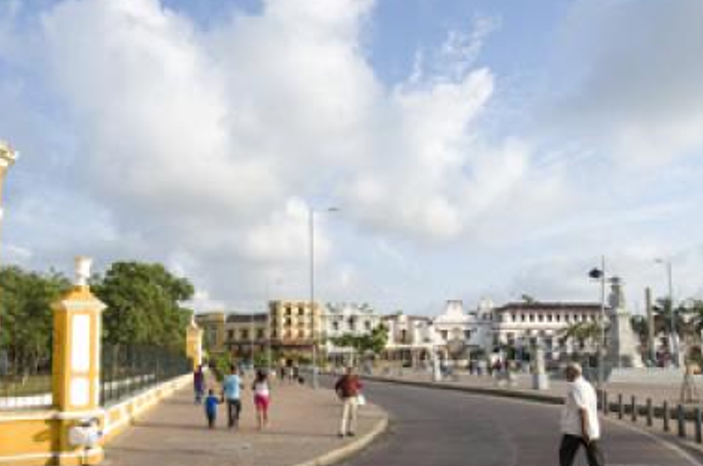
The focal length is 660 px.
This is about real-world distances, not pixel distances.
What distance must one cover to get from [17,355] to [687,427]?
39501mm

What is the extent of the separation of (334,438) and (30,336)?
33677 millimetres

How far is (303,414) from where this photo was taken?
21045 millimetres

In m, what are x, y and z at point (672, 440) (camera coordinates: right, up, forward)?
(6.91, -4.68, 15.24)

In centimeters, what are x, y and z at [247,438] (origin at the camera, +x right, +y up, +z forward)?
(-239, -470, 1423)

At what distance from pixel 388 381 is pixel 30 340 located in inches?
1135

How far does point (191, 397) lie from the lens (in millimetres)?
31128

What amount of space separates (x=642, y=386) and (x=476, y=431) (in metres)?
23.6

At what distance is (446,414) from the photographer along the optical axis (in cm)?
2265

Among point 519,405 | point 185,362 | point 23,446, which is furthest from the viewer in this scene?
point 185,362

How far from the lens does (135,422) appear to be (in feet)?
58.9

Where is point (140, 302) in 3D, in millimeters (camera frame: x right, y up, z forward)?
(-19389, -6522, 57407)

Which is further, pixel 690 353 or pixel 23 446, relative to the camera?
pixel 690 353

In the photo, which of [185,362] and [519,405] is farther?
[185,362]

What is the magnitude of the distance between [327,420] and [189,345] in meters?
29.6

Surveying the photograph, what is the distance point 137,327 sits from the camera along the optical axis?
53.8 meters

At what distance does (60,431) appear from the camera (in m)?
10.3

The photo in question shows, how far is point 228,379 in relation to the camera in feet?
55.6

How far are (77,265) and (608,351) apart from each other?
137 feet

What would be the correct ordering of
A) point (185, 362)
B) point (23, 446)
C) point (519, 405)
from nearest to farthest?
point (23, 446) → point (519, 405) → point (185, 362)

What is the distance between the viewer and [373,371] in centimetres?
7557

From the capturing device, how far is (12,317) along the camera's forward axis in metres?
39.4
